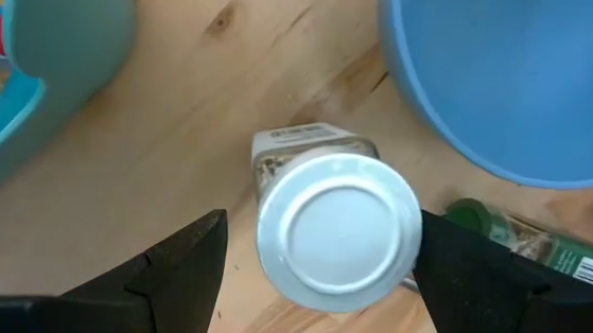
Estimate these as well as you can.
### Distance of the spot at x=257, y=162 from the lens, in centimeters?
The spot at x=257, y=162 sits about 11.8 cm away.

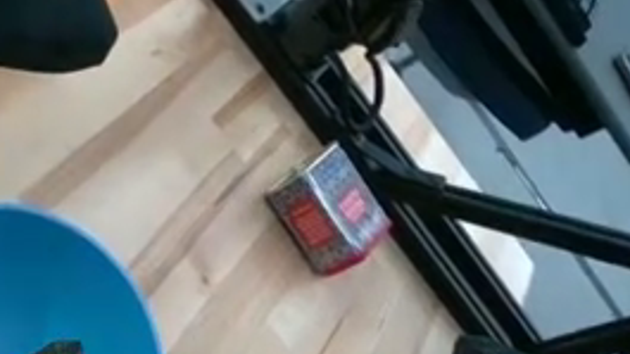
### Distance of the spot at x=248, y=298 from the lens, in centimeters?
The spot at x=248, y=298 sits about 53.2 cm away.

